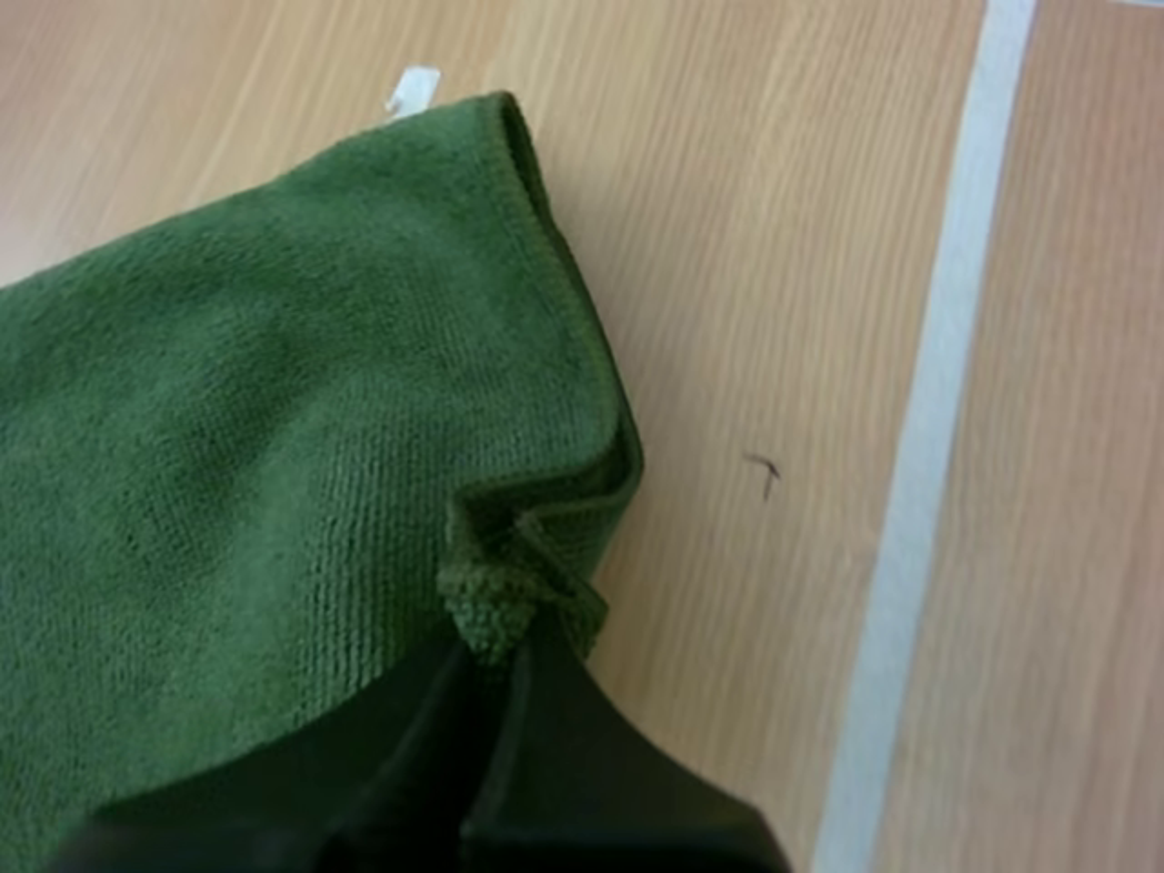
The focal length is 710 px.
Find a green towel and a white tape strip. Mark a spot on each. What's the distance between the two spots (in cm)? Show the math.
Green towel: pixel (317, 419), depth ≈ 17.5 cm
White tape strip: pixel (850, 822), depth ≈ 15.9 cm
Gap across the image ≈ 15.7 cm
Depth gap = 17.5 - 15.9 = 1.6 cm
Total distance = √(gap across the image² + depth gap²) = √(15.7² + 1.6²) = 15.8 cm
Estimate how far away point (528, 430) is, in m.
0.16
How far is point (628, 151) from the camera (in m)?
0.20
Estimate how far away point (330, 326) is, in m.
0.18
